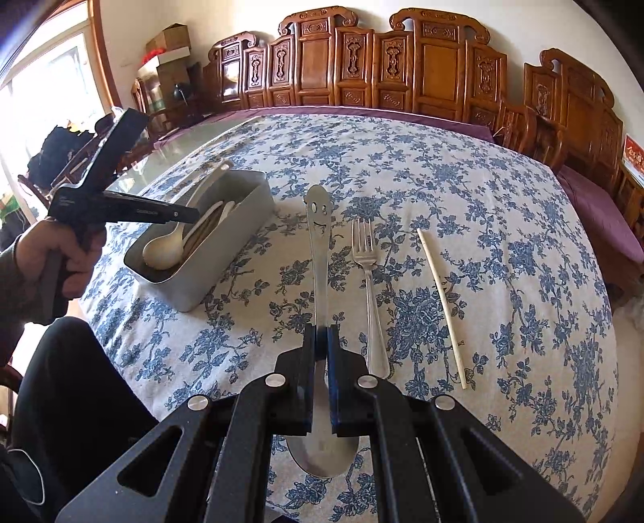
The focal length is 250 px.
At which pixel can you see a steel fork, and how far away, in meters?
[368, 274], 0.254 meters

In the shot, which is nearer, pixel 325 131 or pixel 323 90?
pixel 325 131

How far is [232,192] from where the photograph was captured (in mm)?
369

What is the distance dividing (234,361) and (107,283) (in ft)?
0.947

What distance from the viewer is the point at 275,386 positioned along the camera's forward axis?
0.076 meters

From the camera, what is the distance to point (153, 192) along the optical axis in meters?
0.469

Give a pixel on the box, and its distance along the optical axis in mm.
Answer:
(218,245), 255 mm

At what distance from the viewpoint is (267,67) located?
119.3cm

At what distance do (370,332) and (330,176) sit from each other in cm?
28.4

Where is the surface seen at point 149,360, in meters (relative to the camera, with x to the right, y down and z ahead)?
(-0.186, 0.096, 0.209)

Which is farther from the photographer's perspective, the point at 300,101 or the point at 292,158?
the point at 300,101

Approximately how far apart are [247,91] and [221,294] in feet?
5.736

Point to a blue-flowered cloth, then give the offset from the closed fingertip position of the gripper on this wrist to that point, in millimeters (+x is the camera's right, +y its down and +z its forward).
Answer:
[443,193], offset (191, -158, 211)

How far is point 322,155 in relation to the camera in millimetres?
456

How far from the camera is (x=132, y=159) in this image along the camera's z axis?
1294 mm

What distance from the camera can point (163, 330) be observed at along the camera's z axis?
0.764 feet

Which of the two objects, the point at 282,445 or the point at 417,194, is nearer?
the point at 282,445

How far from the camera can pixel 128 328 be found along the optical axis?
0.235 meters

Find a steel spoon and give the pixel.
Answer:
(318, 225)

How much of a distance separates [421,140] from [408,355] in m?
0.501

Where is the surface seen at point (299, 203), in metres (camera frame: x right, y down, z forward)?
(-0.030, -0.099, 0.350)
